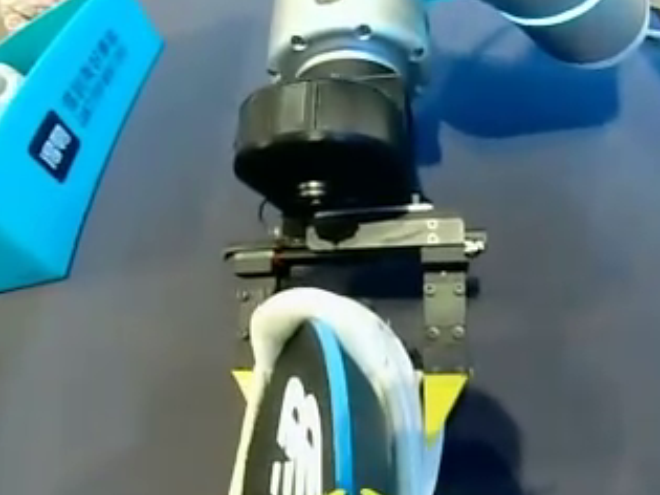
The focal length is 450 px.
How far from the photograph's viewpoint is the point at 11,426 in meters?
0.30

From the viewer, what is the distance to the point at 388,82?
205mm

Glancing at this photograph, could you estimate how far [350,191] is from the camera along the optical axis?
18.8cm

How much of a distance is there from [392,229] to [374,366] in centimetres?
8.0

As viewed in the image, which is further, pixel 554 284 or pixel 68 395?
pixel 68 395

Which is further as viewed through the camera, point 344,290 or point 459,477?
point 344,290

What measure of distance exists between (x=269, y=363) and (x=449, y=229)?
0.10 m

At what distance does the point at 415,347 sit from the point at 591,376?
0.11 m

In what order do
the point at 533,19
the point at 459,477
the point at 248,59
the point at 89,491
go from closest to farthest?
the point at 459,477, the point at 533,19, the point at 89,491, the point at 248,59

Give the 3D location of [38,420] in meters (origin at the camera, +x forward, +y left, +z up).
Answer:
(0.292, 0.248, -0.131)

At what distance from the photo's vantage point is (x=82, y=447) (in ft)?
0.88

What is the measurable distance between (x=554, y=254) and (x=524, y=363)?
7.8cm

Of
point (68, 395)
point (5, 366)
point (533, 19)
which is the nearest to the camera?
point (533, 19)

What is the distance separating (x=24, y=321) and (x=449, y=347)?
387 millimetres

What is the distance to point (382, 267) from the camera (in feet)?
0.94

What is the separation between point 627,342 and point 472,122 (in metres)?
0.21

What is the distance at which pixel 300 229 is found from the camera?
0.22 metres

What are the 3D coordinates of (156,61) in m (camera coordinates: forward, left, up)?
(0.528, 0.232, 0.256)

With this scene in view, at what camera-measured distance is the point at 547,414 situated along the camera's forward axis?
0.21 meters

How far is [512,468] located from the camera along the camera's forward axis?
20.3 cm

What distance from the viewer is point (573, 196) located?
11.09 inches

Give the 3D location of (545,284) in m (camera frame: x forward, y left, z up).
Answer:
(0.253, -0.134, -0.019)

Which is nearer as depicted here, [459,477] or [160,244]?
[459,477]
